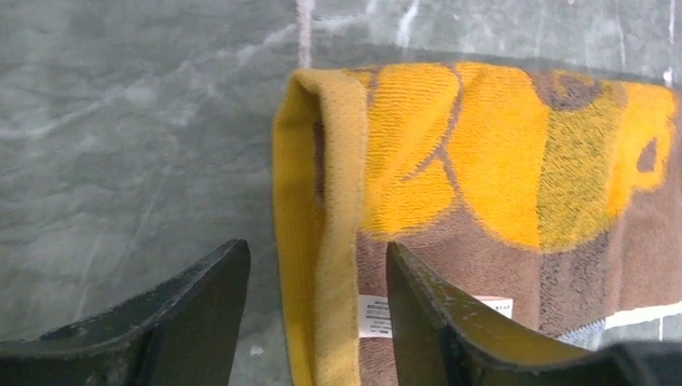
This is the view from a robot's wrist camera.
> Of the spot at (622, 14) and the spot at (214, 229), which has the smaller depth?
the spot at (214, 229)
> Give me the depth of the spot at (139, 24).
0.135 m
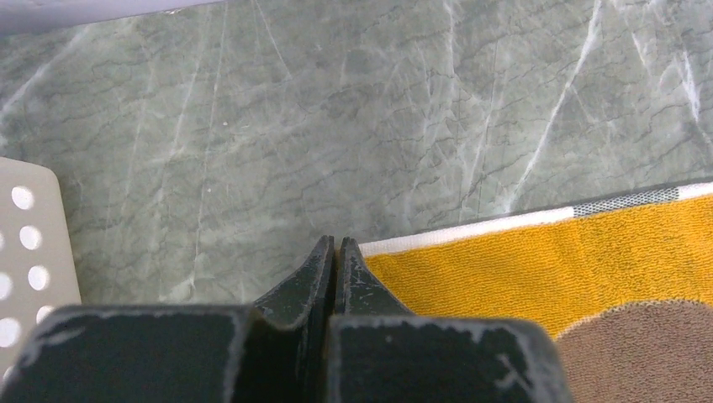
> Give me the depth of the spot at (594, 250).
0.158 m
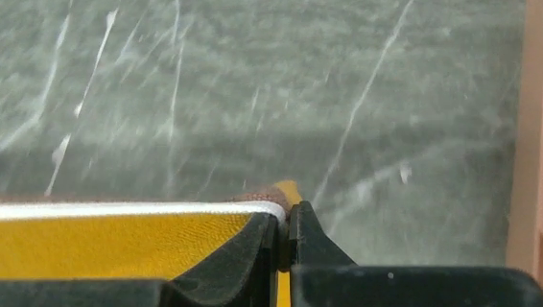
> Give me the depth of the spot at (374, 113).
0.306 m
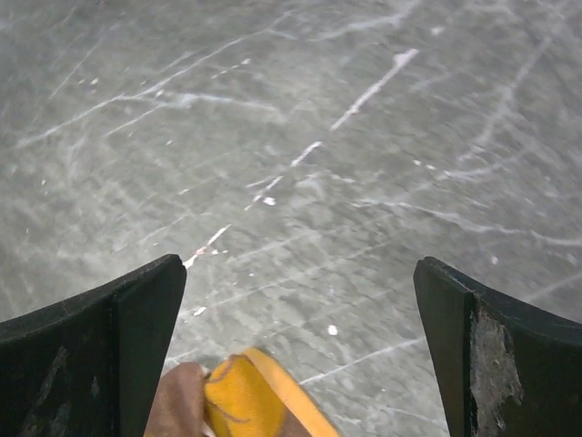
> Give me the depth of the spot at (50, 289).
0.343 m
